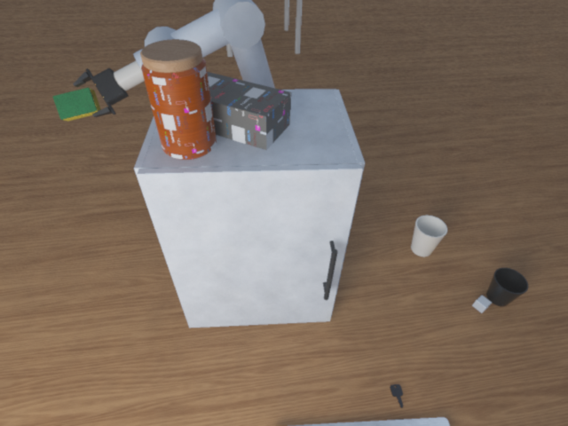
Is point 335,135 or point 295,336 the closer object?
point 335,135

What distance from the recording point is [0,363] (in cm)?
79.2

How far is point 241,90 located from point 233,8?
0.346 m

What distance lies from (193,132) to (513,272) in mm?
845

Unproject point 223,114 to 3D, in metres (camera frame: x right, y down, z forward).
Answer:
(-0.096, -0.154, 0.568)

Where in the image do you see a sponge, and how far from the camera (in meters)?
(76,104), 0.877 meters

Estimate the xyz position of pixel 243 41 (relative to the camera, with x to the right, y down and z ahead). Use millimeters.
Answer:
(-97, -414, 871)

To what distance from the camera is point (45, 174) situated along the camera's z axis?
125.1 cm

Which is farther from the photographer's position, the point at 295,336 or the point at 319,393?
the point at 295,336

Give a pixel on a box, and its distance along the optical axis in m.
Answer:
[248, 110], 0.545 m

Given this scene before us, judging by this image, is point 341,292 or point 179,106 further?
point 341,292

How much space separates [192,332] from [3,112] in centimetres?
139.0

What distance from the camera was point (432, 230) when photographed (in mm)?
1021

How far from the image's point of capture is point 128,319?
34.32 inches

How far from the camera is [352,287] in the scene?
37.29 inches

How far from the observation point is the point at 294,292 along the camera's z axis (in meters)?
0.774

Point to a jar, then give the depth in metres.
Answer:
[179,97], 0.477 metres

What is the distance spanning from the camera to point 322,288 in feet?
2.530

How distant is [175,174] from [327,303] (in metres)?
0.461

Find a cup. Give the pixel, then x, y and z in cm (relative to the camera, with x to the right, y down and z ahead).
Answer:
(430,228), at (41.6, 4.4, 102.2)

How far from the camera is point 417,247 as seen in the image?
1005 mm
